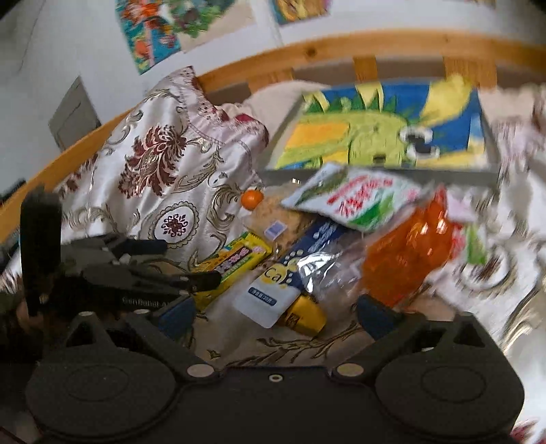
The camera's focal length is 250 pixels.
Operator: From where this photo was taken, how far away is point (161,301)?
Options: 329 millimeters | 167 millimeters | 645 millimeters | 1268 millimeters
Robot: 167 millimeters
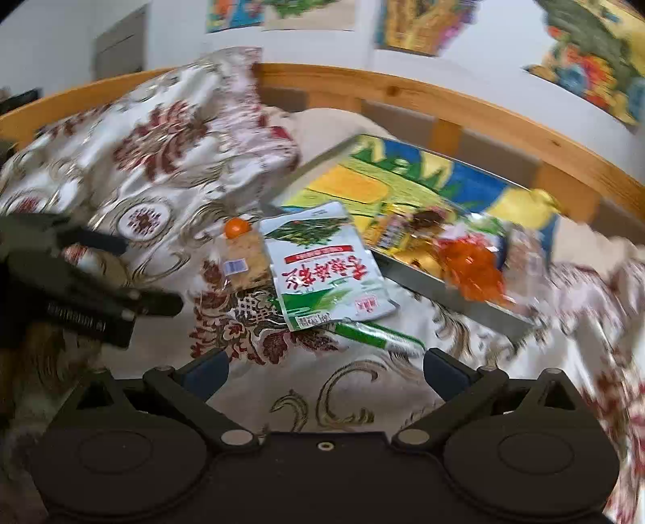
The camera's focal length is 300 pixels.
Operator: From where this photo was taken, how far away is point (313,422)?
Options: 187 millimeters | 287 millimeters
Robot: 187 millimeters
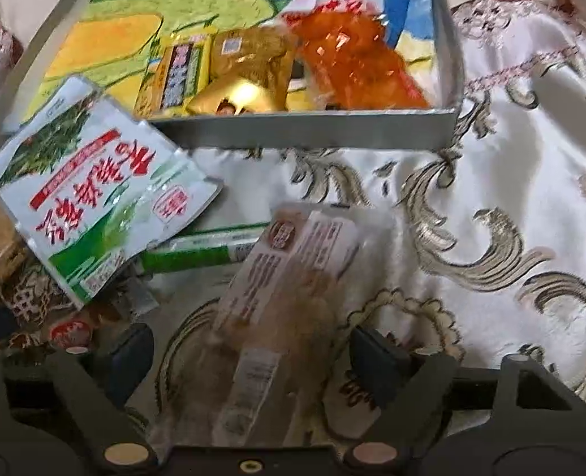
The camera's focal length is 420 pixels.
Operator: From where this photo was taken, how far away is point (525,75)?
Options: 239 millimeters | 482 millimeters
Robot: 239 millimeters
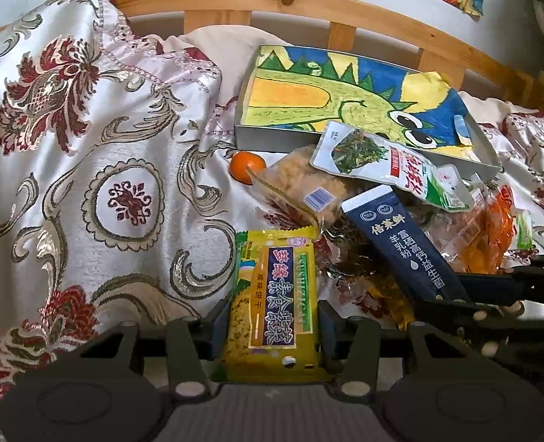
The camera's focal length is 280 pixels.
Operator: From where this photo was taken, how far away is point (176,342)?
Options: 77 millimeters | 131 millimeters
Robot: 77 millimeters
